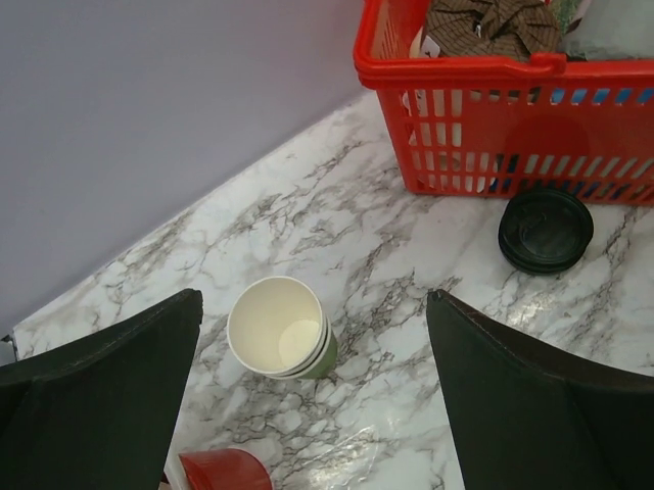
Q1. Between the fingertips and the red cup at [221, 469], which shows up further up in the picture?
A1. The fingertips are further up in the picture.

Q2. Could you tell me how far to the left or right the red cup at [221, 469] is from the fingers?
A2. Something like 9.1 centimetres to the left.

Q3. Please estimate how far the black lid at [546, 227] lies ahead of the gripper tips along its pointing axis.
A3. Approx. 22.8 centimetres.

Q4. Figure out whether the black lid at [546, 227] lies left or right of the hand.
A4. Confirmed: right.

